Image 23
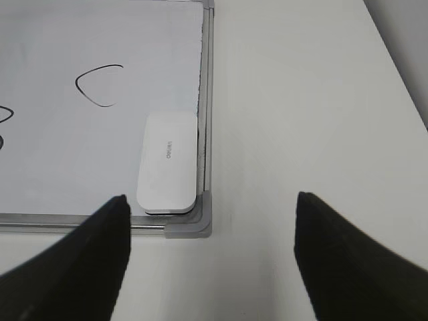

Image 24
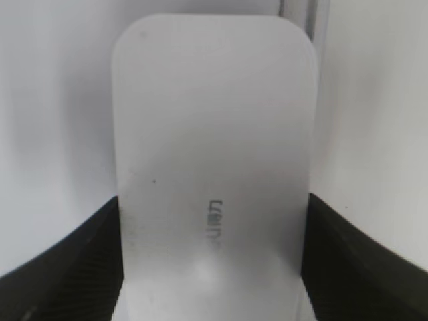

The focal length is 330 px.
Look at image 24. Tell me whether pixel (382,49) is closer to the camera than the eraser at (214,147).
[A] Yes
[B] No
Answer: B
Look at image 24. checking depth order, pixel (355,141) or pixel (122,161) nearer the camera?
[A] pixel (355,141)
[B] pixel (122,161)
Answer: B
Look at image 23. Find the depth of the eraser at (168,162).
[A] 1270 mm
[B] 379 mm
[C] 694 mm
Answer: B
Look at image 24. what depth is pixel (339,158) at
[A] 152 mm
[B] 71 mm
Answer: A
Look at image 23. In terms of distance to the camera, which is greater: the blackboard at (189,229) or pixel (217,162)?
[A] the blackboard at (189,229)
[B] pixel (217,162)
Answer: B
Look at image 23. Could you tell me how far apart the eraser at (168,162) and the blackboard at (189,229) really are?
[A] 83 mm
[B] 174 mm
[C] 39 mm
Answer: A
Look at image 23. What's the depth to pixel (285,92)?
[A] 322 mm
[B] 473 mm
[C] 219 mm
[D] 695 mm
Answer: B
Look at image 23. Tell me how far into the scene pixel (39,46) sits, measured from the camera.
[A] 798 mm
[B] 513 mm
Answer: B
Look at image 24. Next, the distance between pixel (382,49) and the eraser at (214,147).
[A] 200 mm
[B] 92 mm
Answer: B
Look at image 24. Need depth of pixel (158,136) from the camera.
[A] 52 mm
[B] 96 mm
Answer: B
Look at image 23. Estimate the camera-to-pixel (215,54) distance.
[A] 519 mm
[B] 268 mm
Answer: A
